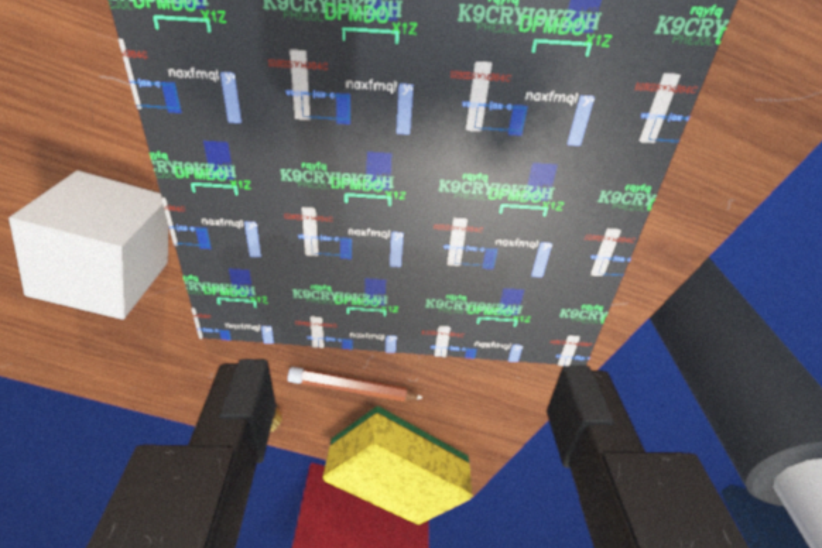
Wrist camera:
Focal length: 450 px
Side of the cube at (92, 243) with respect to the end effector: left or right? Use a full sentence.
Relative to the gripper, the cube at (92, 243) is on the left.
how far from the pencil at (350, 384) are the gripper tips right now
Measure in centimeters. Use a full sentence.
The separation between the fingertips and the pencil at (350, 384) measures 20.3 cm.
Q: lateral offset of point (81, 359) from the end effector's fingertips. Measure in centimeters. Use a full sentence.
The lateral move that lines the hand up with point (81, 359) is 24.4 cm left.
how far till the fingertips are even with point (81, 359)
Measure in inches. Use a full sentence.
To be level with point (81, 359), the gripper must still advance 5.4 in.
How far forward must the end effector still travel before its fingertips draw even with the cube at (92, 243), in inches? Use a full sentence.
Projected onto the approach axis, the distance from the fingertips to the cube at (92, 243) comes to 3.3 in.
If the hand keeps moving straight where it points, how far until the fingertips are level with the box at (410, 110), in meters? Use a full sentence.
Measured along the approach axis, the fingertips are short of the box at (410, 110) by 0.106 m.
